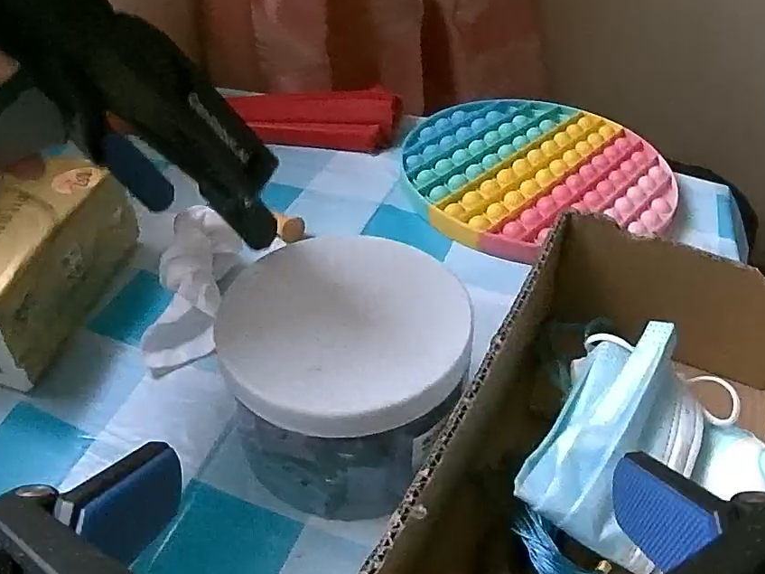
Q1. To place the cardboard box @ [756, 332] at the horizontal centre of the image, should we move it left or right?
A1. Left

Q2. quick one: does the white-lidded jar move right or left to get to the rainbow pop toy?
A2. Right

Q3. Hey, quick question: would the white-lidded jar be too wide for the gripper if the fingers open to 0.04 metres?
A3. Yes

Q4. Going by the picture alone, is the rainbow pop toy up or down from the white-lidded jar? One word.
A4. Up

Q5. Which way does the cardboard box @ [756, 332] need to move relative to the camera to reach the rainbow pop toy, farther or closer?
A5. Farther

